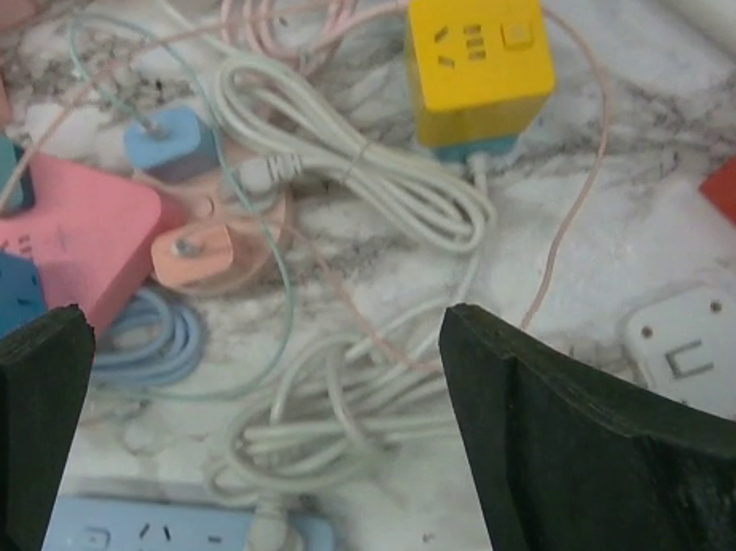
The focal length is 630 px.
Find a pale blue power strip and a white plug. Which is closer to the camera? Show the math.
Pale blue power strip: pixel (150, 547), depth ≈ 34.5 cm
White plug: pixel (274, 550), depth ≈ 31.0 cm
Comparison: 31.0 < 34.5
Closer to the camera: white plug
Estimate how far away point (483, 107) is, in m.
0.289
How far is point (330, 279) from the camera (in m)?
0.373
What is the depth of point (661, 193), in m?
0.345
